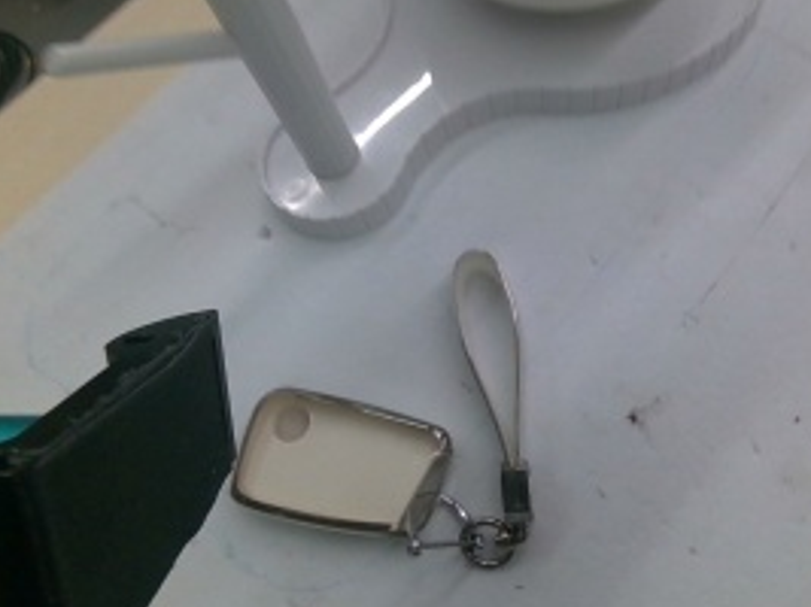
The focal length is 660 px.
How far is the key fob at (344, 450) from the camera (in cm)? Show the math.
Real span ≈ 3.8 cm
Edges: (328, 523), (356, 401)
Span in the image = sqrt((356 - 328)^2 + (523 - 401)^2) = 125 px
Depth = focal length * real span / span in the image = 660 * 3.8 / 125 = 20.1 cm
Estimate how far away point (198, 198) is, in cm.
26.7
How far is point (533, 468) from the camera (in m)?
0.215
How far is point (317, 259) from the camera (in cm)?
25.2
